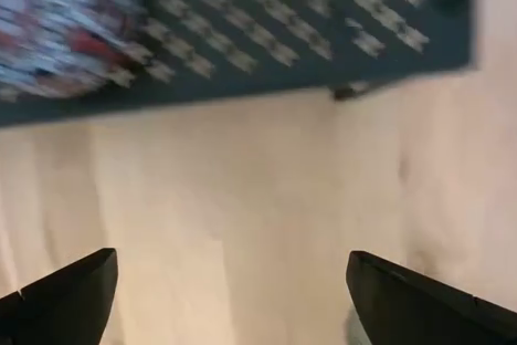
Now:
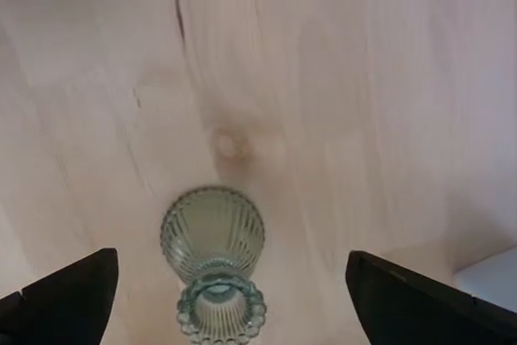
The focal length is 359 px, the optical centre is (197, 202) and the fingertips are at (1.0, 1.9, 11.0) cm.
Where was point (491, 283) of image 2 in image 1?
out of view
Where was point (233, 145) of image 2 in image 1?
[423, 262]
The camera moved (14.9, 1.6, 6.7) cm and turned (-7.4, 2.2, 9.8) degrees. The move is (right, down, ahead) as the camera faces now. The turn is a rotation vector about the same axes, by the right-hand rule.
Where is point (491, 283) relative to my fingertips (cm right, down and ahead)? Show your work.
Match in image 1: out of view, so can't triangulate
Estimated depth ≈ 23.1 cm
Right of the camera ≈ 19.2 cm
Down from the camera ≈ 5.3 cm
From the fingertips = (right, down, depth) - fingertips = (19.2, 5.3, 23.1) - (1.0, 1.9, 11.0) = (18.2, 3.4, 12.1) cm
Between the fingers? no
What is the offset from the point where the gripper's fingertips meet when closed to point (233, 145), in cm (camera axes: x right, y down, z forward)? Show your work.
Match in image 1: (423, 262)
Lens distortion: small
Corrected for the turn = (423, 262) rotated by (7.4, -2.2, -9.8) degrees = (406, 178)
Parallax in x = 406 - 233 = 173 px
Pixels from centre = 406 - 197 = 209 px
Depth = (focal length × move right - pixels from centre × move ahead) / parallax = (359 × 14.9 - 209 × 6.7) / 173 = (5349.1 - 1400.3) / 173 = 3948.8 / 173 = 22.8 cm
Right of the camera = (x - centre x) × depth / focal length = (233 - 197) × 22.8 / 359 = 2.3 cm
Down from the camera = (y - centre y) × depth / focal length = (145 - 202) × 22.8 / 359 = -3.6 cm
From the fingertips = (right, down, depth) - fingertips = (2.3, -3.6, 22.8) - (1.0, 1.9, 11.0) = (1.3, -5.5, 11.8) cm
Between the fingers? no
